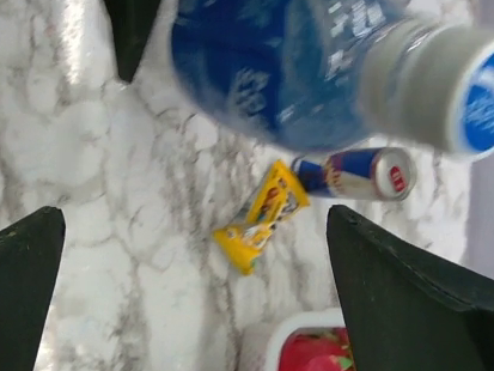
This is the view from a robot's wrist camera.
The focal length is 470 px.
Query: If the yellow snack packet located at <279, 196> slid steadily rightward across the picture while the marble stayed put, would their side-to-side gap shrink at first?
Result: No
Query: If someone pokes the right side of the yellow snack packet located at <279, 196> from the camera's perspective, does it slide closer or farther with respect to the marble?
Result: Closer
Query: For a time-of-flight sensor at the lens, would the yellow snack packet located at <279, 196> or the small whitish bottle cap located at <450, 89> return its echo later? Answer the yellow snack packet located at <279, 196> or the small whitish bottle cap located at <450, 89>.
Result: The yellow snack packet
Query: Moving your eyes upward from the bottom of the picture, which do you hit first: the yellow snack packet located at <279, 196> or the marble?
Result: The yellow snack packet
Query: In the camera image, if the gripper moves a little to the right, is it moving toward or away from the small whitish bottle cap located at <450, 89>?
Result: Toward
Query: At a constant speed, which of the marble or the small whitish bottle cap located at <450, 89> would the camera reach later if heading straight for it?
Result: The marble
